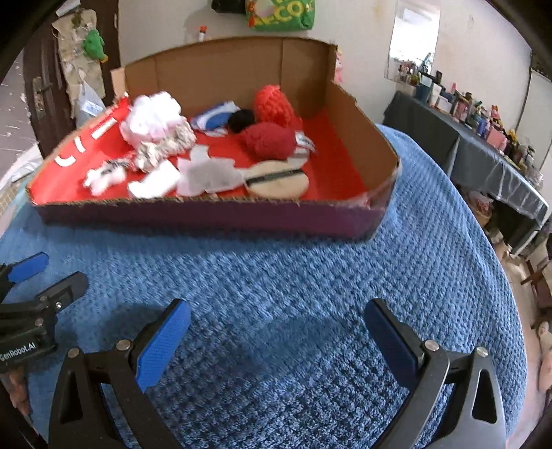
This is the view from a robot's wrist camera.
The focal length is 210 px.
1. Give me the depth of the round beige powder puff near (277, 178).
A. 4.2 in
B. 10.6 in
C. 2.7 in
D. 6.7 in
D.
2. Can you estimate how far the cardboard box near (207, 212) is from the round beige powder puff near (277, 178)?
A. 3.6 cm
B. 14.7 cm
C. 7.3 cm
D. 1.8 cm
C.
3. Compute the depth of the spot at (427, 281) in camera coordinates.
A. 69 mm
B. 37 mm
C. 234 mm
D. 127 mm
D.
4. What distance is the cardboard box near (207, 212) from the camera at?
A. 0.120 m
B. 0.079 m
A.
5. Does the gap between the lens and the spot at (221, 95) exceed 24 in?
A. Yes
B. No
B.
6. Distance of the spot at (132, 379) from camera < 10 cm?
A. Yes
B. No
A.
